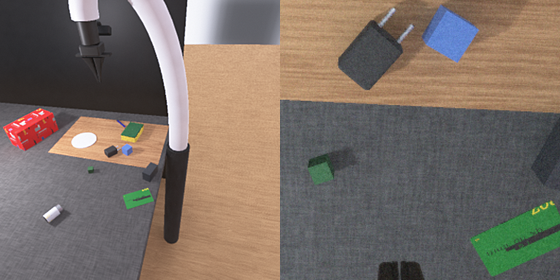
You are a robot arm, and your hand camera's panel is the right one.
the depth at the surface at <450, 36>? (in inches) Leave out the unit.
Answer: 15
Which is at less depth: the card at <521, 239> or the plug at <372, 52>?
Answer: plug
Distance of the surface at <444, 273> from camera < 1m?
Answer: yes
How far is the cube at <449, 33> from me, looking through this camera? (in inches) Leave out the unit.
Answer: 15
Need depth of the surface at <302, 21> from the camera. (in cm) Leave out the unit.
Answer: 39
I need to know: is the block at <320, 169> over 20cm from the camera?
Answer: yes
